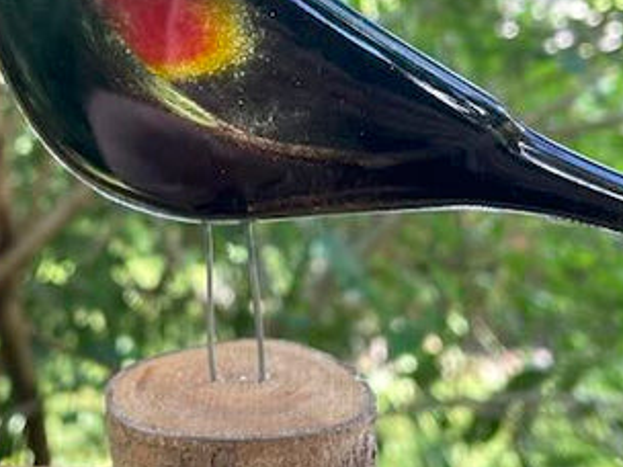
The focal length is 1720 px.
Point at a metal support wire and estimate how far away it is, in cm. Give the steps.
Pixel: (210, 300)
Edges: (208, 224), (214, 381)
Size in the image = √((214 - 208)² + (381 - 224)²) = 157 px
Physical size ≈ 3.4 cm
Depth = focal length × physical size / size in the image = 1720 × 3.4 / 157 = 37.2 cm
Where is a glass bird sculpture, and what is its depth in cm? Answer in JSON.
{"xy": [212, 56], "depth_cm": 34.5}
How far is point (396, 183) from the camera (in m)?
0.340
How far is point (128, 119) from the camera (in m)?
0.348
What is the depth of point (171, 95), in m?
0.345
